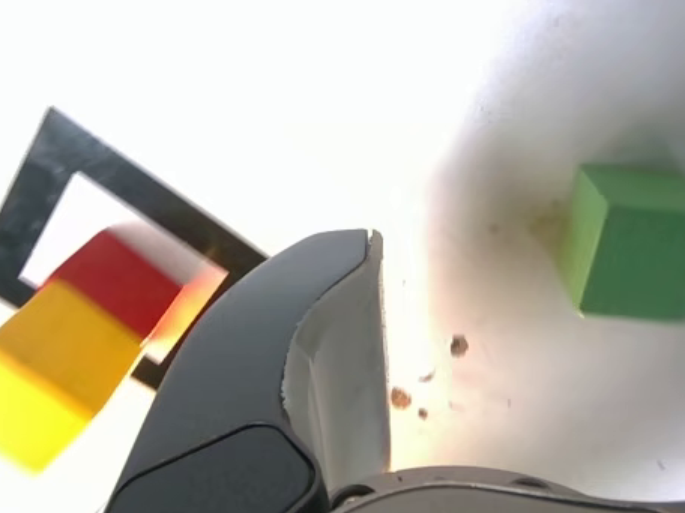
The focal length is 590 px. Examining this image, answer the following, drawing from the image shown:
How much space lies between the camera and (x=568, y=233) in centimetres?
21.1

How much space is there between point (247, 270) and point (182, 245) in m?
0.03

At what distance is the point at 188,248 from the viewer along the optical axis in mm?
244

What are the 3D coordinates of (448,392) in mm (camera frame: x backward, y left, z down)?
(-260, -48, 62)

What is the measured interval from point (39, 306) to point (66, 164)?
0.210 ft

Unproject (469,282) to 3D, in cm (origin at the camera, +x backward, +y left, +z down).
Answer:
(-23.4, -5.1, 1.1)

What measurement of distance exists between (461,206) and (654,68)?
78 mm

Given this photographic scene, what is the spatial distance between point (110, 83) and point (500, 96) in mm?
138

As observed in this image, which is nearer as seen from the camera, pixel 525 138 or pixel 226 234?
pixel 525 138

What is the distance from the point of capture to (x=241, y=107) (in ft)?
0.71

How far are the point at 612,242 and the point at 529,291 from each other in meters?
0.06

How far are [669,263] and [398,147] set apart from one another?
9.9 cm

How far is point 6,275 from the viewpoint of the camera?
0.858 ft

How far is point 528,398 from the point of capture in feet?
0.84

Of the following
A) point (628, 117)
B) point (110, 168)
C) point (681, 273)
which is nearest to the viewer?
point (681, 273)

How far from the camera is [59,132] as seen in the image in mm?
229

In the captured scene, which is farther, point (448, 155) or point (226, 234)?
point (226, 234)

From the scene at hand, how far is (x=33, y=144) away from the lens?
0.23 metres

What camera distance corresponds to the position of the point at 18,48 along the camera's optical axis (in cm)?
21.7

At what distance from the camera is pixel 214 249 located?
242 mm

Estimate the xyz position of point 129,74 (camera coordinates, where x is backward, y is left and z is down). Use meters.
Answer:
(-0.215, 0.075, -0.064)

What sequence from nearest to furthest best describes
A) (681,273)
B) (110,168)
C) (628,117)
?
(681,273)
(628,117)
(110,168)

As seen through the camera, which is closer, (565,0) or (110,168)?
(565,0)
